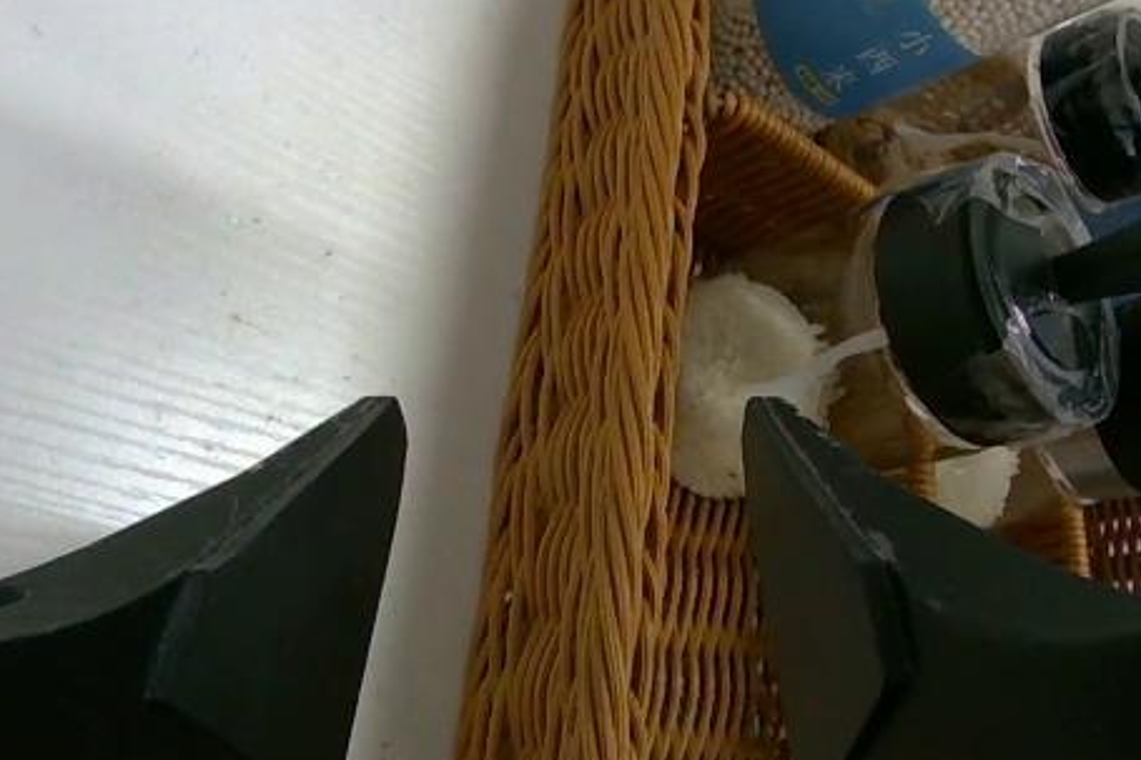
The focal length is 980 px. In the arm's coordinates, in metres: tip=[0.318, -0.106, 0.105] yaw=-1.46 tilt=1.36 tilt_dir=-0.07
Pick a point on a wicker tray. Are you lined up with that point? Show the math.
Wicker tray: at (623, 753)
Going straight down, the gripper lands at: (309, 514)
Gap right in the image ≈ 0.039 m
Gap up in the image ≈ -0.048 m
Image right, in the arm's axes = (cos(yaw), sin(yaw)) = (cos(-1.46), sin(-1.46)) = (0.111, -0.994)
Image up, in the arm's axes = (-sin(yaw), cos(yaw)) = (0.994, 0.111)
Move = gap right * image right + gap up * image up = 0.039 * (0.111, -0.994) + (-0.048) * (0.994, 0.111) = (-0.043, -0.044) m
Goal = tip + move = (0.318, -0.106) + (-0.043, -0.044) = (0.275, -0.150) m
Length of the move = sqrt((-0.043)^2 + (-0.044)^2) = 0.062 m
Lined up (within 0.02 m)? 0.062 >= 0.02, so no
